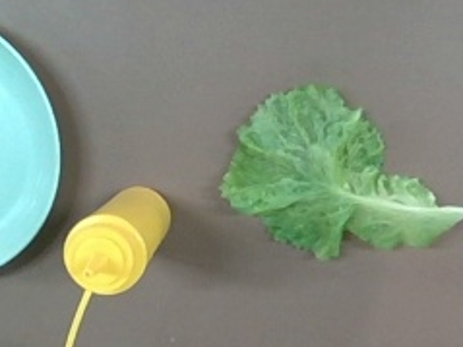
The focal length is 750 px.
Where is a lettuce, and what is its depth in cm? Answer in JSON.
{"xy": [324, 175], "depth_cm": 54.1}
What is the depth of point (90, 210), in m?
0.571
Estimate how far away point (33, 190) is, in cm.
55.3
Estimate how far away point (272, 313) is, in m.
0.588
